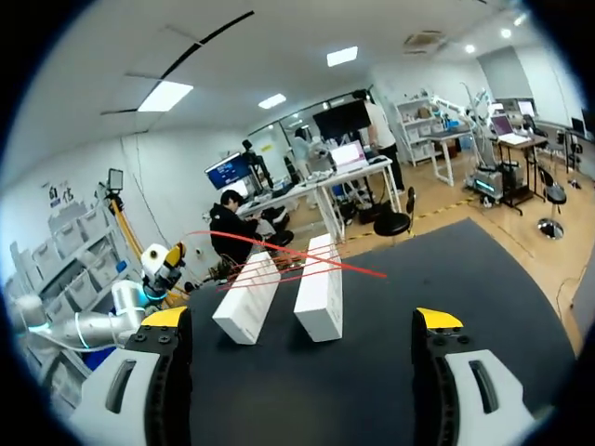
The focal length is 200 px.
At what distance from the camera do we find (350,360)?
300mm

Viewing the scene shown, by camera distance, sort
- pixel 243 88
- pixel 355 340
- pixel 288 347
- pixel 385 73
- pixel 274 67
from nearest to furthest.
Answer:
1. pixel 355 340
2. pixel 288 347
3. pixel 274 67
4. pixel 243 88
5. pixel 385 73

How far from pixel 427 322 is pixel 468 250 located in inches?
19.71

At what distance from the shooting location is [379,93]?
11.804 ft

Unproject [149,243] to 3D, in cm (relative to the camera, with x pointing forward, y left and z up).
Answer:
(199.1, 200.7, -22.0)

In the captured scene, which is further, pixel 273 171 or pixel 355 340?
pixel 273 171

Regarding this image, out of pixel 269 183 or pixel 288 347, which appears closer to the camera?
pixel 288 347

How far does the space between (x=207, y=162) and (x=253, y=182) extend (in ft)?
4.389

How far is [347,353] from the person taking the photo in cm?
31.7

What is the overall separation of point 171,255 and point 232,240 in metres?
1.501

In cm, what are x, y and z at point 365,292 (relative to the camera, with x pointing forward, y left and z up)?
(44.8, -15.7, -16.1)

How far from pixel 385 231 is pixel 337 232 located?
0.929 metres

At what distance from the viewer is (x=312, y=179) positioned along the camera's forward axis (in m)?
2.045

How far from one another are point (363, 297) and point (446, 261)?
241 millimetres

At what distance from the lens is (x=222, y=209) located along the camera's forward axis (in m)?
1.711

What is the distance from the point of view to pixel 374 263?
53.0 centimetres

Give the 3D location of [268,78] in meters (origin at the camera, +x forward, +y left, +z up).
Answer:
(2.730, 0.609, 2.659)

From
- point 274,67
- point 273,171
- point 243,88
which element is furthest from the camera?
point 273,171

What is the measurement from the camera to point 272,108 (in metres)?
4.722

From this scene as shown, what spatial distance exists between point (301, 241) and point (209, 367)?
239.7cm

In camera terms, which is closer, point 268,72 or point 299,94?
point 268,72

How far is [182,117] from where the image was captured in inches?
103.35

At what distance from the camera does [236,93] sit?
2821 mm
